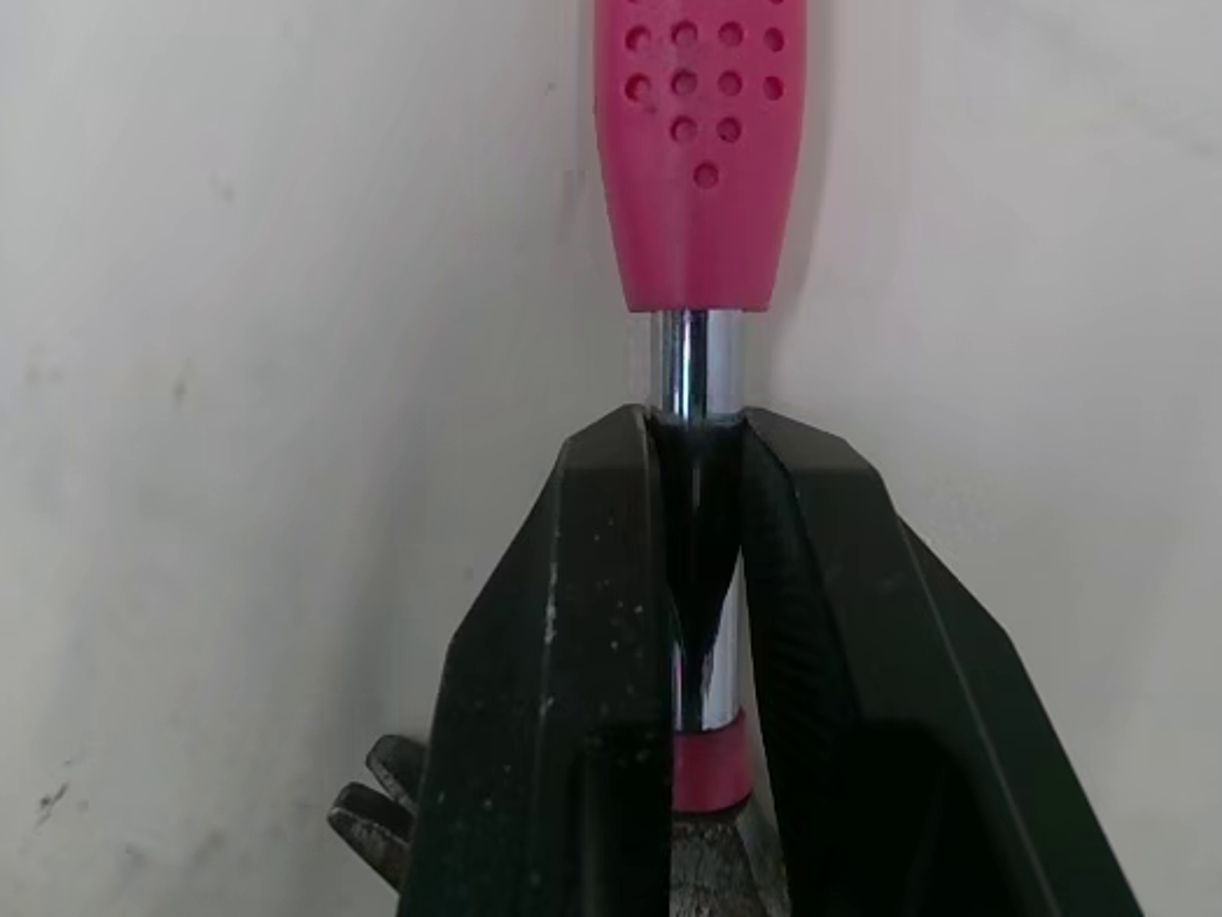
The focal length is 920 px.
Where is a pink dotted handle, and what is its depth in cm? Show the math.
Position in the image: (703, 33)
Edge pixels: (595, 54), (803, 54)
Size in pixels = 803 - 595 = 208 px
Physical size ≈ 2.1 cm
Depth = focal length × physical size / size in pixels = 920 × 2.1 / 208 = 9.3 cm
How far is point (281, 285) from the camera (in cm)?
10.6
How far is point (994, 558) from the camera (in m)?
0.10
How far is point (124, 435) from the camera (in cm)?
10.8
